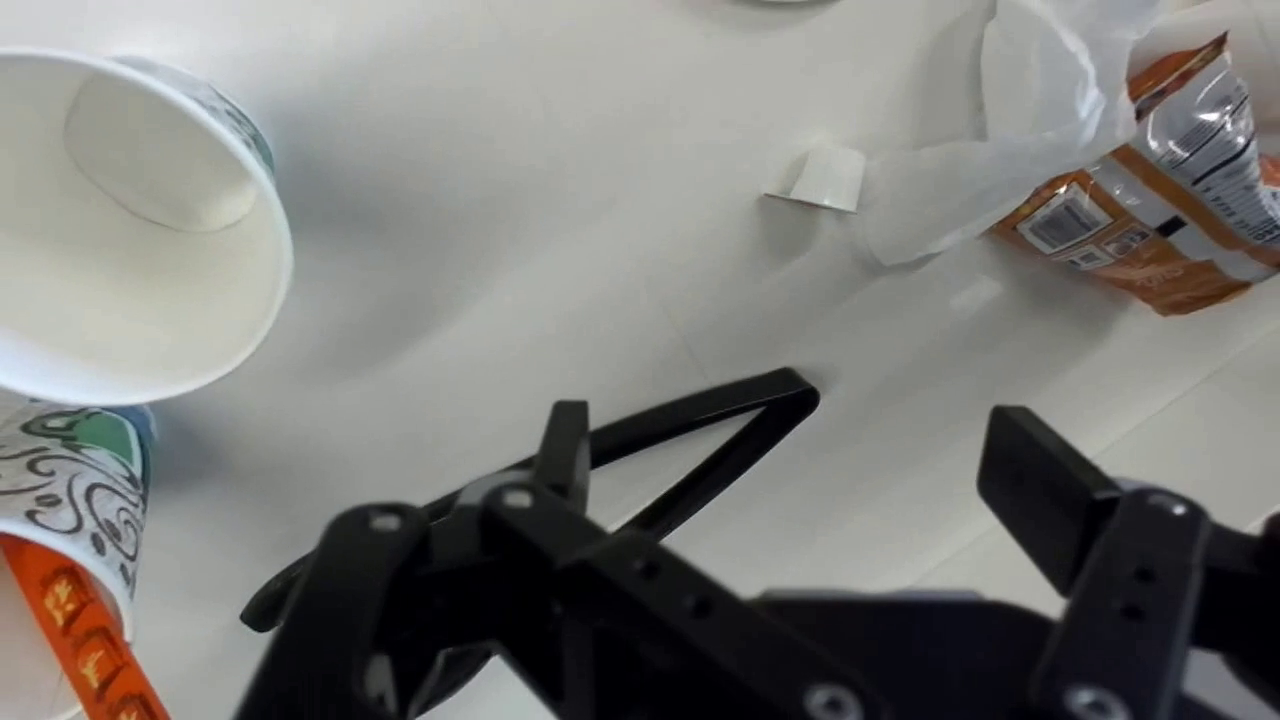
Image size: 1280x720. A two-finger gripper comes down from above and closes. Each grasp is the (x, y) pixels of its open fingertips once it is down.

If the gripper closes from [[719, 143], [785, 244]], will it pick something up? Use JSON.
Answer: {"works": false, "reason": "misses"}

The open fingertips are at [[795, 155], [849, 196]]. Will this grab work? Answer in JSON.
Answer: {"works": true}

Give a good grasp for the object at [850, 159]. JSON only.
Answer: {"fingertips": [[787, 129], [851, 224]]}

